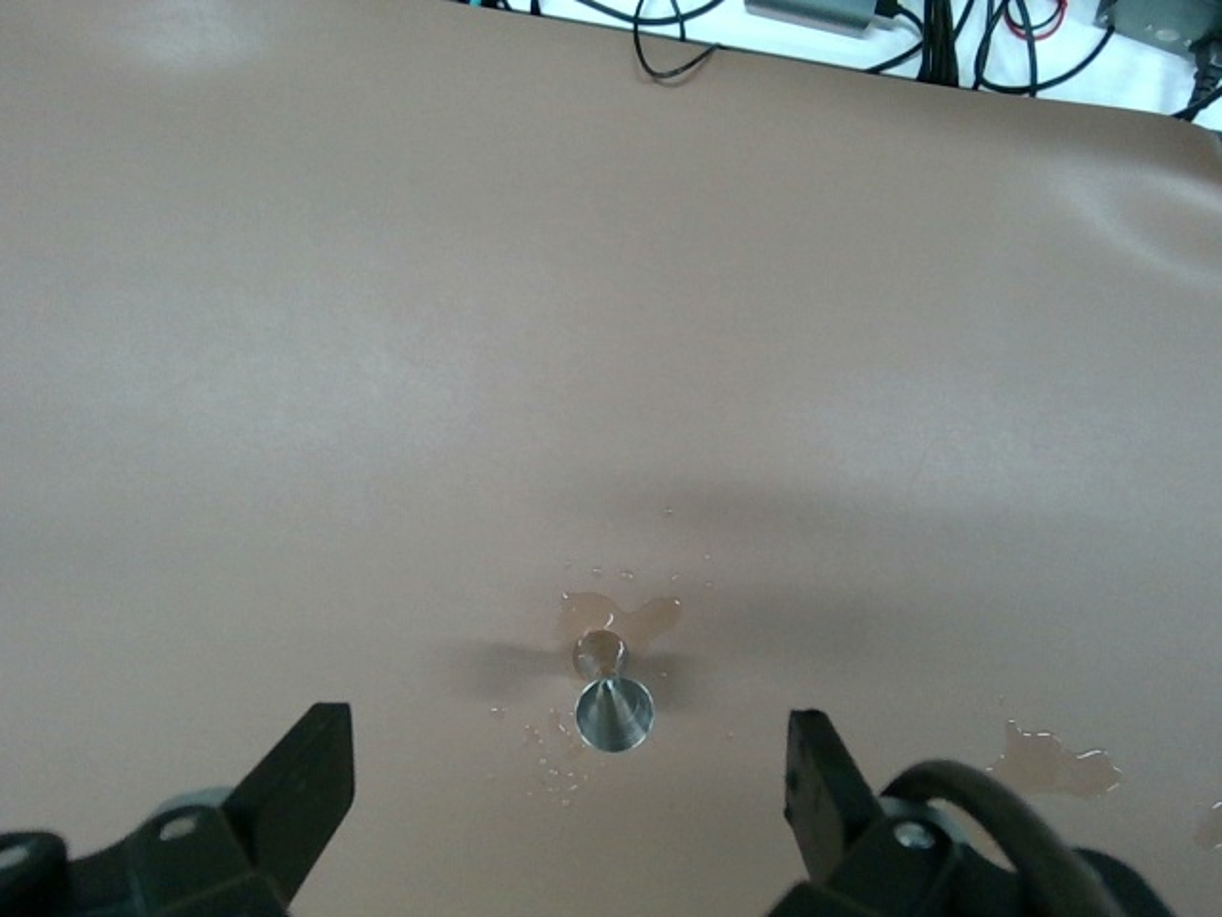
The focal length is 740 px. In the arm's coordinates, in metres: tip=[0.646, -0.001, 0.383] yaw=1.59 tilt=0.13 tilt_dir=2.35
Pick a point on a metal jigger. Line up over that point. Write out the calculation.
Metal jigger: pixel (604, 658)
Spot straight below the gripper: (556, 550)
Error right in the picture ≈ 0.034 m
Error up in the picture ≈ -0.084 m
Picture right, in the arm's axes = (cos(yaw), sin(yaw)) = (cos(1.59), sin(1.59)) = (-0.019, 1.000)
Picture up, in the arm's axes = (-sin(yaw), cos(yaw)) = (-1.000, -0.019)
Move = error right × picture right + error up × picture up = 0.034 × (-0.019, 1.000) + (-0.084) × (-1.000, -0.019) = (0.083, 0.036) m
Goal = tip + move = (0.646, -0.001) + (0.083, 0.036) = (0.729, 0.035) m
Distance to move = √(0.083² + 0.036²) = 0.090 m
Lined up before moving (within 0.02 m)? 0.090 ≥ 0.02, so no
